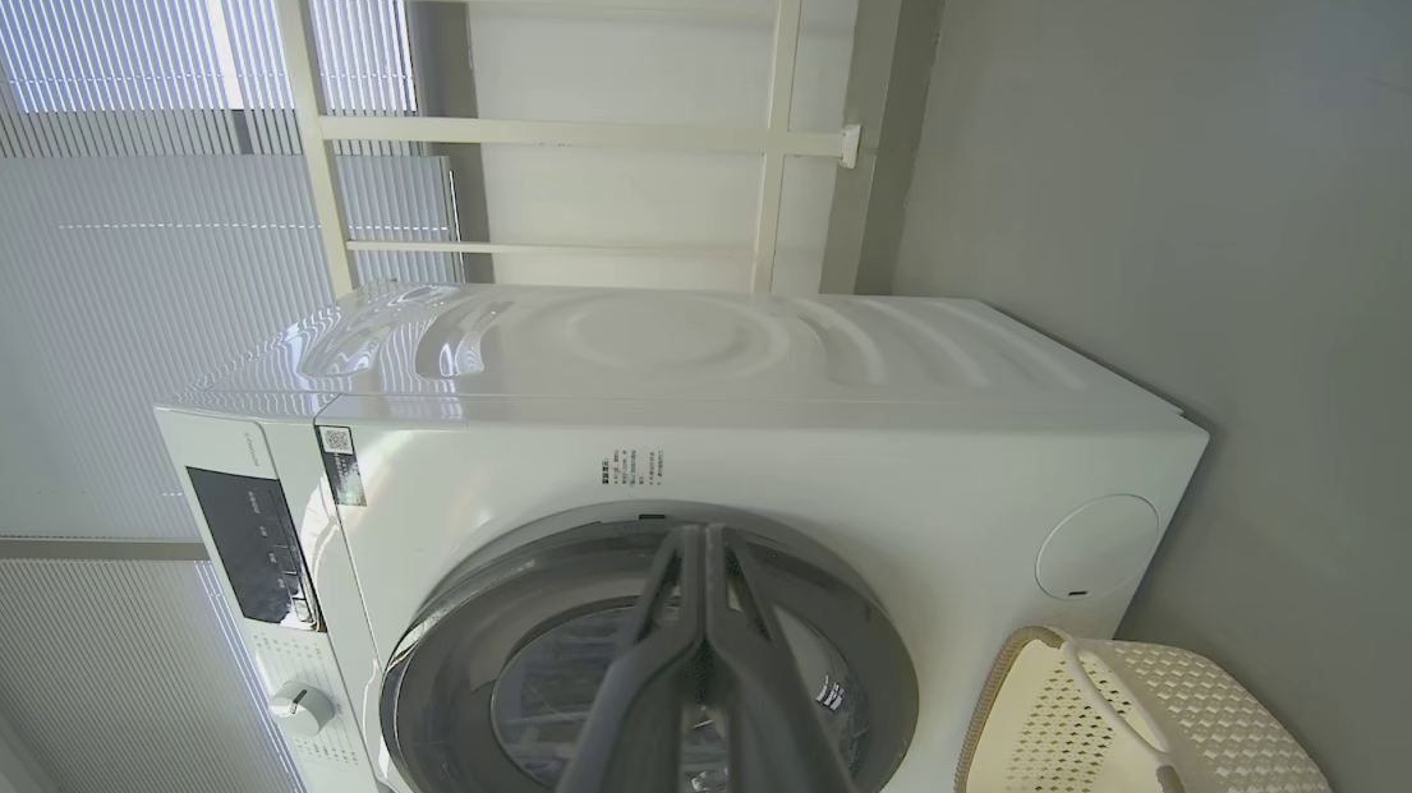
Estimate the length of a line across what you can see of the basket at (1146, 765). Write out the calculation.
Physical size ≈ 27.3 cm
Opposite edges: (960, 765), (1315, 765)
Size in pixels = 1315 - 960 = 355 px
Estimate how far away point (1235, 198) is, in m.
0.457
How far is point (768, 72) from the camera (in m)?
1.039
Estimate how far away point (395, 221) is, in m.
1.129
